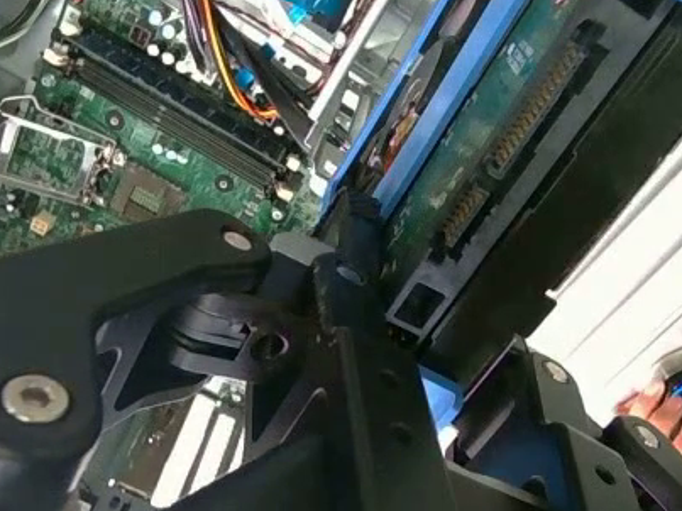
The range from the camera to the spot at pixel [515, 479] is 10.2 centimetres.
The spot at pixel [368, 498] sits 6.7 centimetres from the camera.
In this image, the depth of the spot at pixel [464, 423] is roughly 12.4 centimetres.
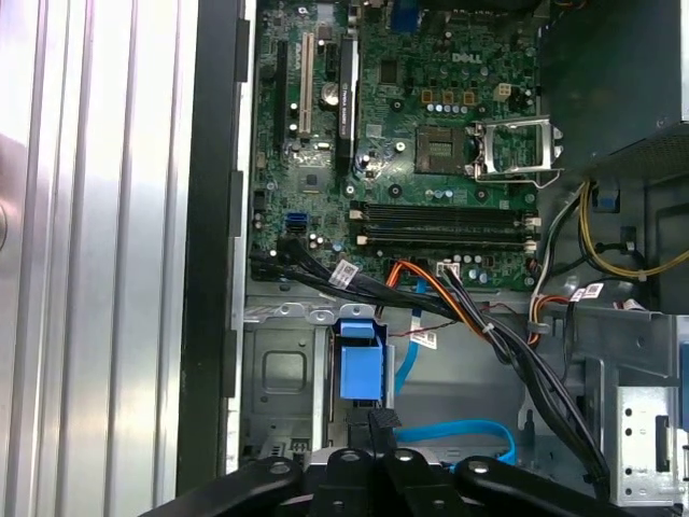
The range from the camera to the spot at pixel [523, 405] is 31.8 centimetres.
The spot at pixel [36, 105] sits 37.0 centimetres from the camera.
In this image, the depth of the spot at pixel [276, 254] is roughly 34.2 centimetres.
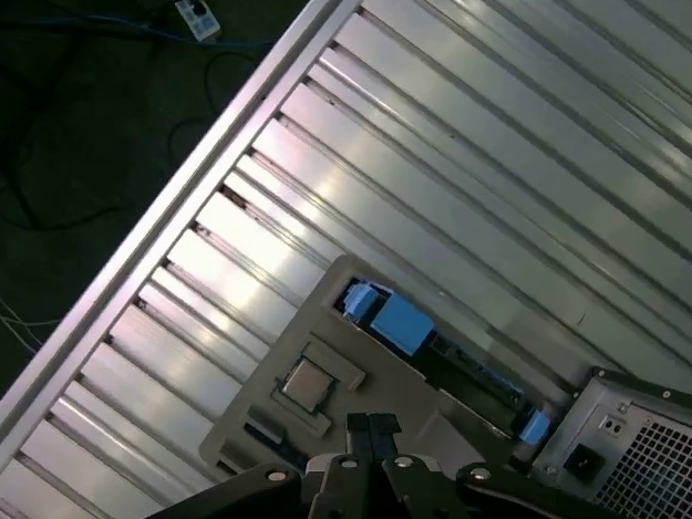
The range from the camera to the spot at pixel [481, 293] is 38.2 centimetres.
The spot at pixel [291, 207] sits 37.9 centimetres from the camera.
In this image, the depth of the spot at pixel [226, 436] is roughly 35.6 centimetres.
